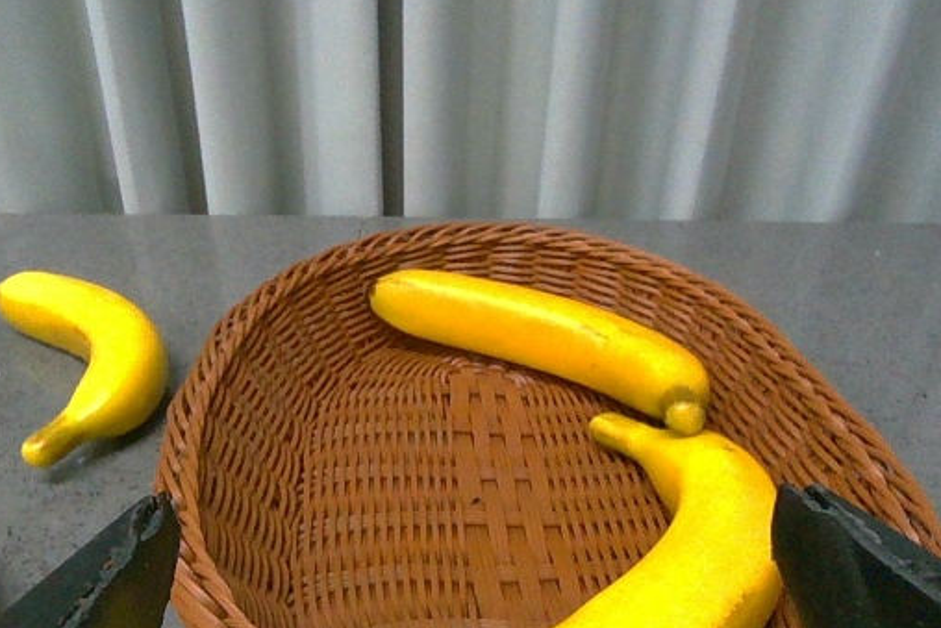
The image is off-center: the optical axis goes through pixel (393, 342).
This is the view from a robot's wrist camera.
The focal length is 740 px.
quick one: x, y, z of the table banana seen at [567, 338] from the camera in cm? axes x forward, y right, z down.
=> (36.5, 8.6, -0.2)
